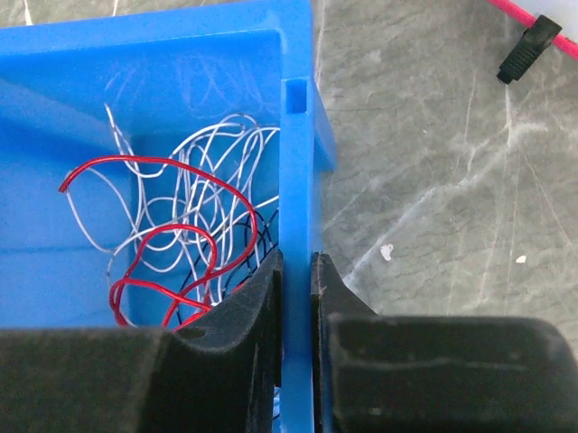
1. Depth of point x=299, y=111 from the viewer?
Depth: 0.134 m.
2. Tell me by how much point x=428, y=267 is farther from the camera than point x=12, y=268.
Depth difference is 0.046 m.
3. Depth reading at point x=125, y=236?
Roughly 0.245 m from the viewpoint.
